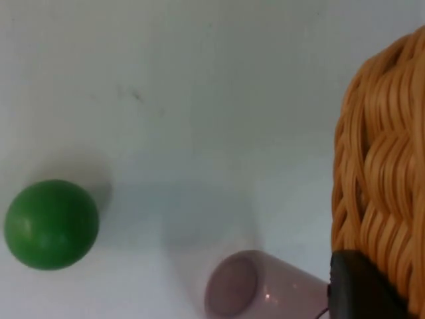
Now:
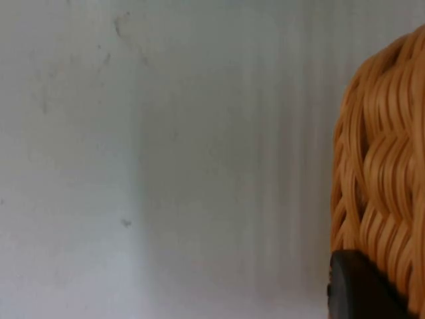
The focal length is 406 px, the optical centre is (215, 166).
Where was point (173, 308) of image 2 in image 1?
[143, 65]
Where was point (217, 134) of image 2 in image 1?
out of view
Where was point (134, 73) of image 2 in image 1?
out of view
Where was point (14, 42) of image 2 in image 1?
out of view
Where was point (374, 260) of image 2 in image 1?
on the gripper
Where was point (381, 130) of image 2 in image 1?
moved
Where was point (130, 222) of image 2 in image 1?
out of view
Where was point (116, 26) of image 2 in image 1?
out of view
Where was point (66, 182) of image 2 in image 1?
out of view
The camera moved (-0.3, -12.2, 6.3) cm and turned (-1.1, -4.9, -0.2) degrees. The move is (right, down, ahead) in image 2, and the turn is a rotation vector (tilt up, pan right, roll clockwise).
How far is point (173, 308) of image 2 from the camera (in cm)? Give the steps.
Same point in image 1: (143, 65)
Lens distortion: small
Corrected for the turn = (143, 65) rotated by (1.1, 4.9, 0.2) degrees = (178, 58)
Shift in y = 58 − 308 = -250 px
Pixels from centre = 58 − 166 = -108 px
Depth = (focal length × move down − pixels from centre × move ahead) / shift = (406 × (-12.2) − (-108) × 6.3) / (-250) = (-4953.2 − (-680.4)) / (-250) = -4272.8 / (-250) = 17.1 cm
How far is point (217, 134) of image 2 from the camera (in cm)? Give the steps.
Same point in image 1: out of view, so can't triangulate
Estimated depth ≈ 17.3 cm
